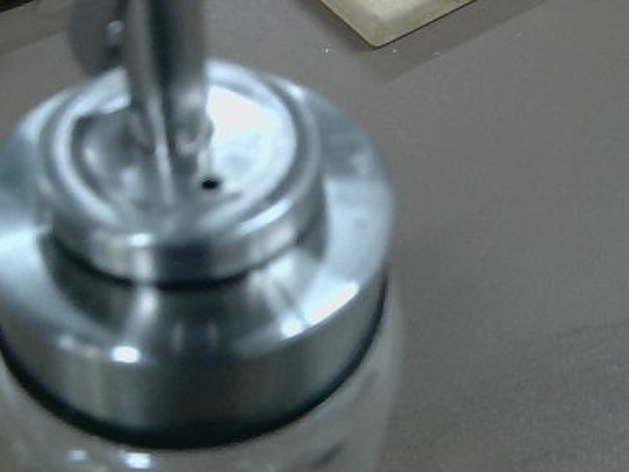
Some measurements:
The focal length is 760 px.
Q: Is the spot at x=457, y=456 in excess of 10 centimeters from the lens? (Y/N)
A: Y
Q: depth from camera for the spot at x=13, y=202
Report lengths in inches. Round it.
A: That's 6 inches.
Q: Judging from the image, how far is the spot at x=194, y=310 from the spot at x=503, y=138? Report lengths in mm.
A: My estimate is 217 millimeters.
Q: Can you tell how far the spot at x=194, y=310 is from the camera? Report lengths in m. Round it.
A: Roughly 0.13 meters.
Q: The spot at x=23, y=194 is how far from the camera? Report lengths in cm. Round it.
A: Estimated at 14 centimeters.
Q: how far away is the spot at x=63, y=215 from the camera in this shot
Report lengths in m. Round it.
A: 0.13 meters.
